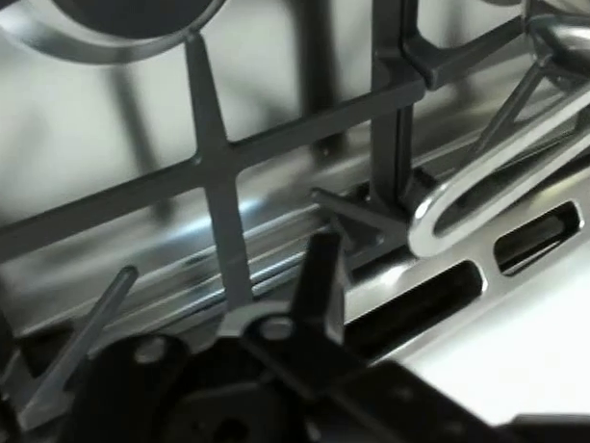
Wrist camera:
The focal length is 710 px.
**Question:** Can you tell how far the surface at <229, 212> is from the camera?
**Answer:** 311 millimetres

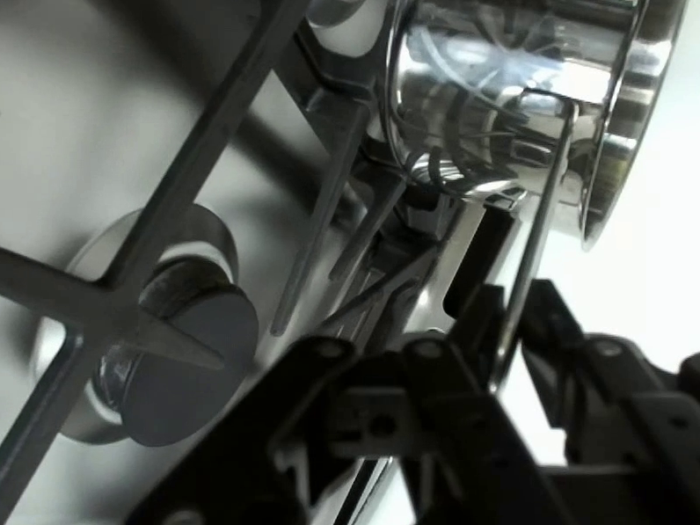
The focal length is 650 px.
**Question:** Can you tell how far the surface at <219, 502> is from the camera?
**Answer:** 88 millimetres

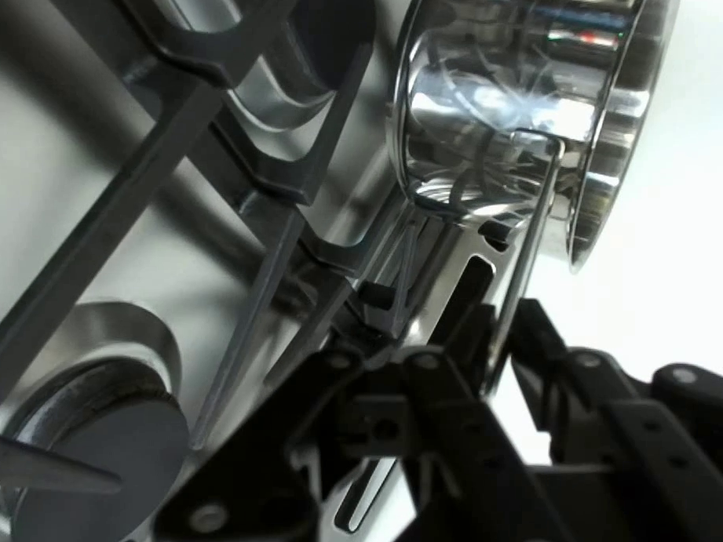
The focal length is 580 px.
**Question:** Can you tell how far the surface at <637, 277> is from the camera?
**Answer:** 553 millimetres

